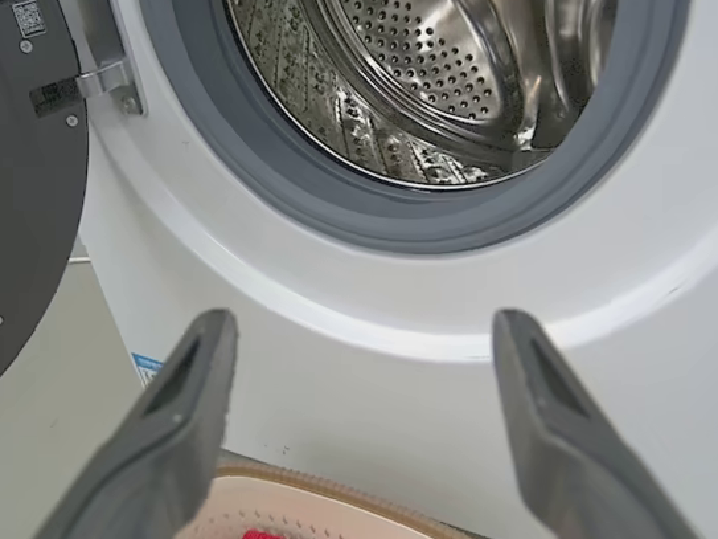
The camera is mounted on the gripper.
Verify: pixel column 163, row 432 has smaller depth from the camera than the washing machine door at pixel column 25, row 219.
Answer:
Yes.
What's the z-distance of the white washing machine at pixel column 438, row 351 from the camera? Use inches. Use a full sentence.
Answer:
From where the picture was taken, the white washing machine at pixel column 438, row 351 is about 19.1 inches away.
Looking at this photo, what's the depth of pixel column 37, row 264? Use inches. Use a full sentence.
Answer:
The estimated depth of pixel column 37, row 264 from the camera is 18.2 inches.
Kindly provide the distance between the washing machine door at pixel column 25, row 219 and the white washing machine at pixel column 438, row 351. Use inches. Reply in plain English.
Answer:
Straight-line distance, the washing machine door at pixel column 25, row 219 to the white washing machine at pixel column 438, row 351: 12.0 inches.
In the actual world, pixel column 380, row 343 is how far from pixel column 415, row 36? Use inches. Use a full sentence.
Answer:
The estimated distance from pixel column 415, row 36 to pixel column 380, row 343 is 16.7 inches.
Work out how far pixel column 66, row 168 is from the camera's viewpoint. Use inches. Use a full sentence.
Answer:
The distance between the lens and pixel column 66, row 168 is 18.3 inches.
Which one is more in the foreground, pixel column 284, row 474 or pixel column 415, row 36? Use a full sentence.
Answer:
Of pixel column 415, row 36 and pixel column 284, row 474, the one nearer the lens is pixel column 284, row 474.
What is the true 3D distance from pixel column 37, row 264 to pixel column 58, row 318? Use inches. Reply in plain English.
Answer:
Straight-line distance, pixel column 37, row 264 to pixel column 58, row 318: 24.1 inches.
